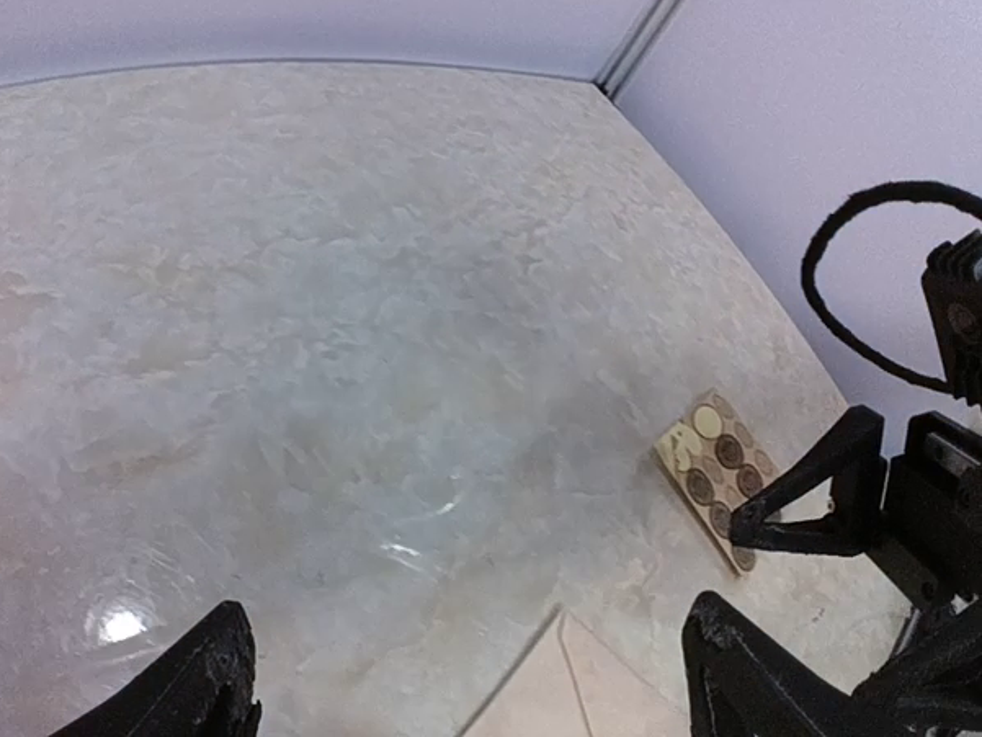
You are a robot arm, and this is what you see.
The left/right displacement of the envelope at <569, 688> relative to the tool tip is 0.053 metres to the right.
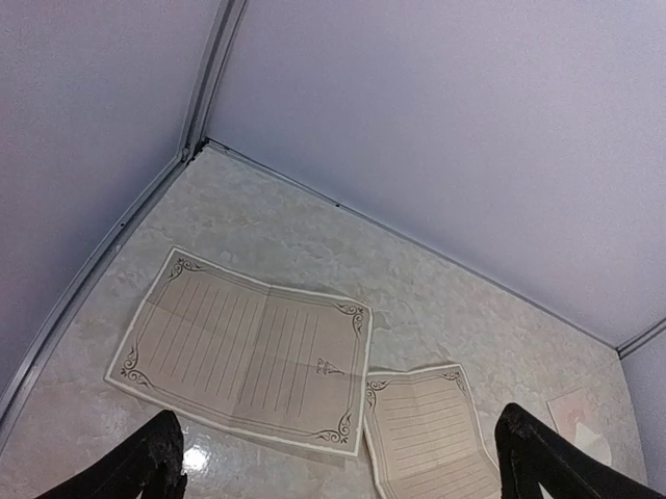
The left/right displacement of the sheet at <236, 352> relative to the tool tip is 0.102 metres to the left.
